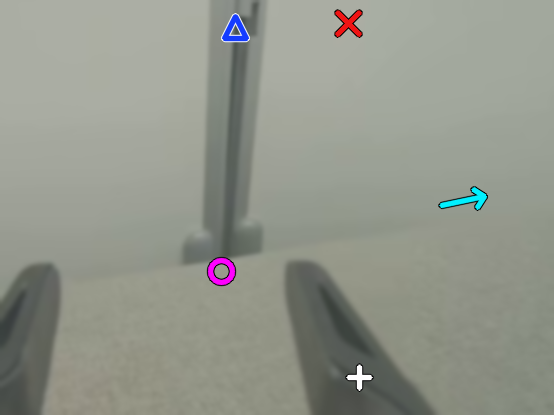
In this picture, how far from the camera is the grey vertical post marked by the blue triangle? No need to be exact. Roughly 0.64 m.
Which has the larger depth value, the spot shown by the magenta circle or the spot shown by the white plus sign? The spot shown by the magenta circle.
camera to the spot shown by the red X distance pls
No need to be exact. Roughly 0.70 m.
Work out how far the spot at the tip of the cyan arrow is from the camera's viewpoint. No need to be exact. Roughly 0.93 m.
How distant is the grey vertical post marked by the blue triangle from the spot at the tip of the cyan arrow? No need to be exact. Roughly 0.49 m.
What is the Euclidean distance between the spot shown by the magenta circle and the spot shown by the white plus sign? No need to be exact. Roughly 0.30 m.
